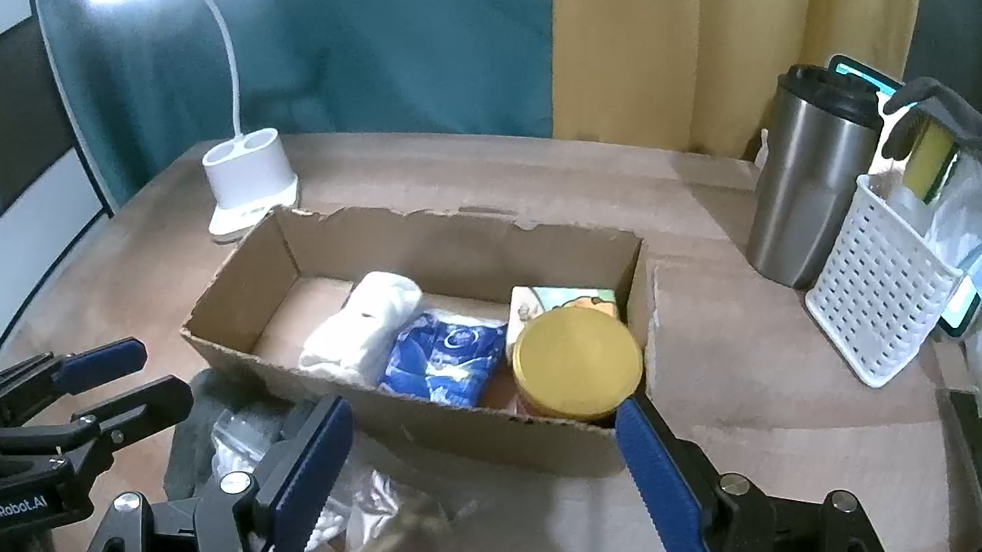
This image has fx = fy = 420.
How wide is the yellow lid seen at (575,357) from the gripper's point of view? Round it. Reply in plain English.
6cm, roughly.
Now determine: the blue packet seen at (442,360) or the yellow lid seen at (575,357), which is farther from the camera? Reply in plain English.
Looks like the blue packet.
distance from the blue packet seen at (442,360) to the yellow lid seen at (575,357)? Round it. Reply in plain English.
I get 9cm.
